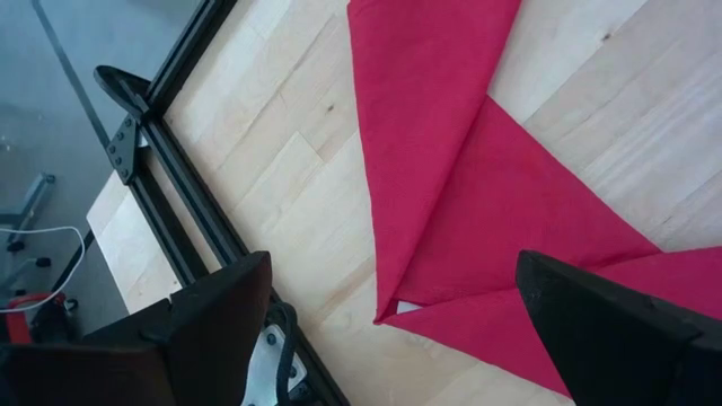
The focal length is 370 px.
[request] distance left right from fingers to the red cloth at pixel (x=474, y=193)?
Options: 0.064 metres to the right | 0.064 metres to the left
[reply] 0.064 metres to the right
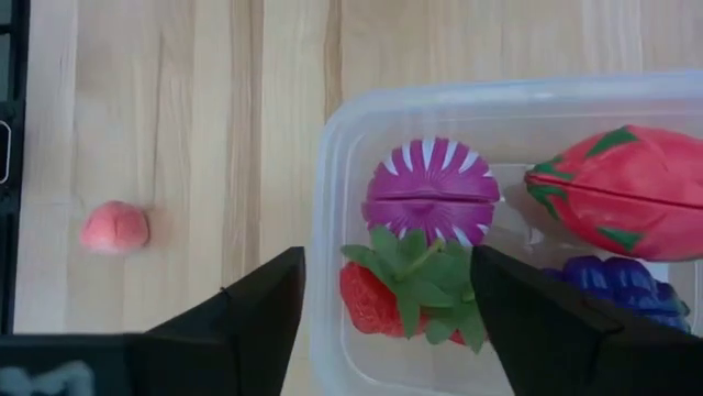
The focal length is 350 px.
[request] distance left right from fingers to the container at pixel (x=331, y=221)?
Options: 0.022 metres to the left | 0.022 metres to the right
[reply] 0.022 metres to the left
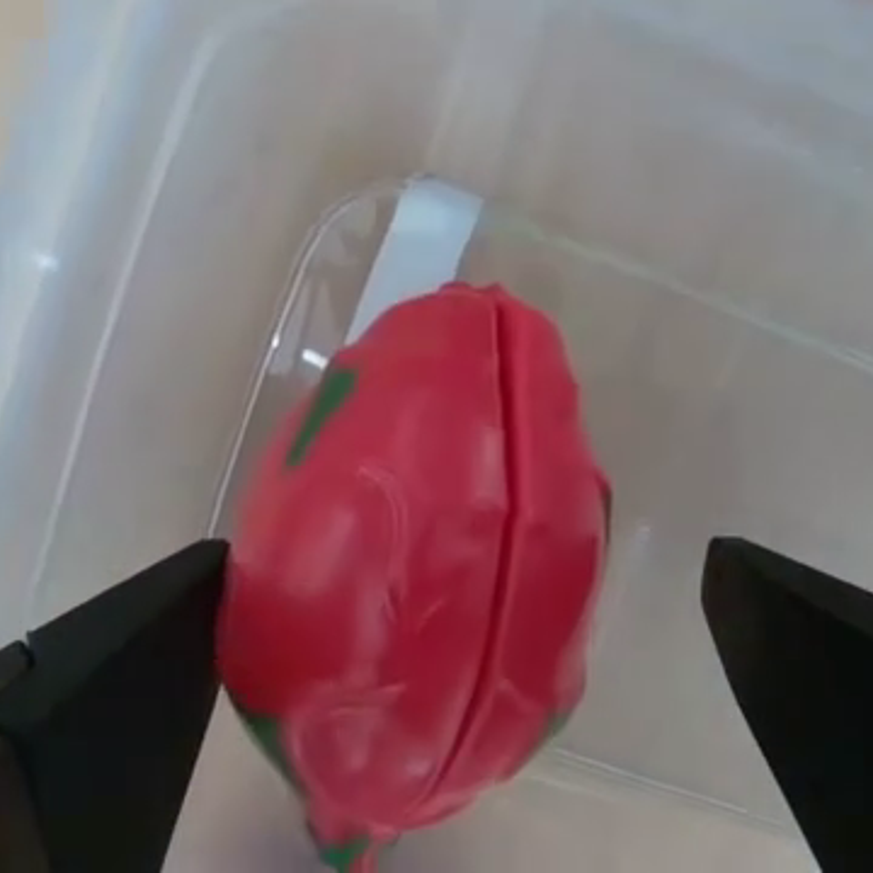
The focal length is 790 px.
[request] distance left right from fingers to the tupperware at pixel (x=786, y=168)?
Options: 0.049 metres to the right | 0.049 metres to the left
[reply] 0.049 metres to the right
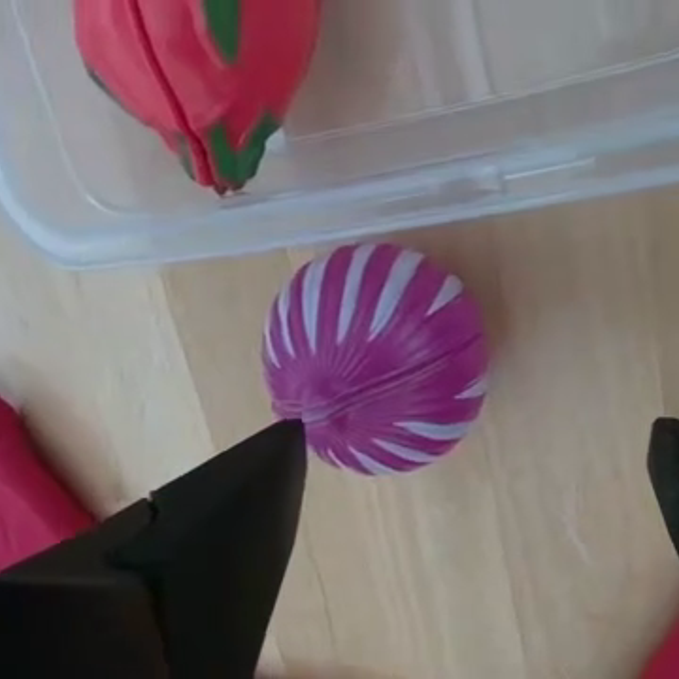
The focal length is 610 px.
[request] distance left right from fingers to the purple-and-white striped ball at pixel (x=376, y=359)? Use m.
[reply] 0.020 metres to the left
